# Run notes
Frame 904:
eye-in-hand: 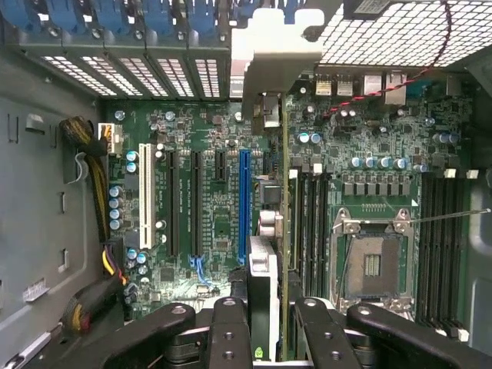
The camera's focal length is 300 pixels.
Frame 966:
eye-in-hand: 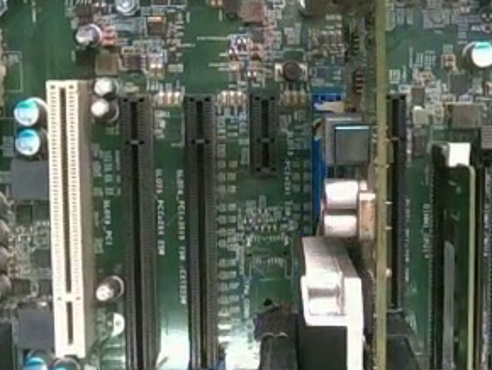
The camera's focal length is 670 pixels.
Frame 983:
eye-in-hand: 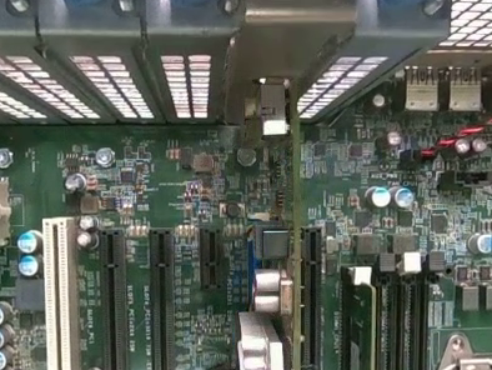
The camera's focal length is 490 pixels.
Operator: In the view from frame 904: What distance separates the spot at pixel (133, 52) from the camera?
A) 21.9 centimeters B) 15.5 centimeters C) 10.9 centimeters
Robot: B) 15.5 centimeters
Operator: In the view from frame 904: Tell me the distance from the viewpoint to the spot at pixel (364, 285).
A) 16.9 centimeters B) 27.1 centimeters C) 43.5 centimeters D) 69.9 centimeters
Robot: B) 27.1 centimeters
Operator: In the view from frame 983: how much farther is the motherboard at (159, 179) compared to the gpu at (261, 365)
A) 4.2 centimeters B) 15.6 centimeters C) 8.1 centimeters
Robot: C) 8.1 centimeters
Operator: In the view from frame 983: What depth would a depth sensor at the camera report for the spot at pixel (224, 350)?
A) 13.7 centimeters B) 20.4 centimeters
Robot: B) 20.4 centimeters
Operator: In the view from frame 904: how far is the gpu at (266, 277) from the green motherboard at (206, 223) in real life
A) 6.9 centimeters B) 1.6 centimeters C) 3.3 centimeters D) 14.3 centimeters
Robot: D) 14.3 centimeters
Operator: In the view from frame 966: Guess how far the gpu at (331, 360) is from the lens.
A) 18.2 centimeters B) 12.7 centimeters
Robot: B) 12.7 centimeters
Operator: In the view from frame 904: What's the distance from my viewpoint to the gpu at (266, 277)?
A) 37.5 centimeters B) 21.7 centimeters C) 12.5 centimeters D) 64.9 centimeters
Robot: C) 12.5 centimeters
